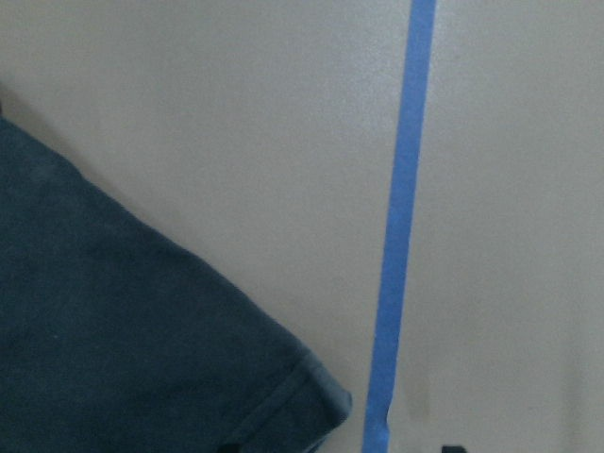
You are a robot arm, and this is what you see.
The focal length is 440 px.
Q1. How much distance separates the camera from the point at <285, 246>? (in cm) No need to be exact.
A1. That's 18 centimetres.

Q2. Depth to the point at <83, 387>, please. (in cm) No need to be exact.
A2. Maybe 17 centimetres.

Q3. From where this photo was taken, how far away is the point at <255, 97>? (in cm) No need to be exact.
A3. Around 18 centimetres.

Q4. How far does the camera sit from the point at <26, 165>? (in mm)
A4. Maybe 171 millimetres.

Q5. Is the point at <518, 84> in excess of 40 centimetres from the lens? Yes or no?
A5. no

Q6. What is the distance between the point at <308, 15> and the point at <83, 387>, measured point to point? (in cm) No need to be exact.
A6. My estimate is 17 centimetres.

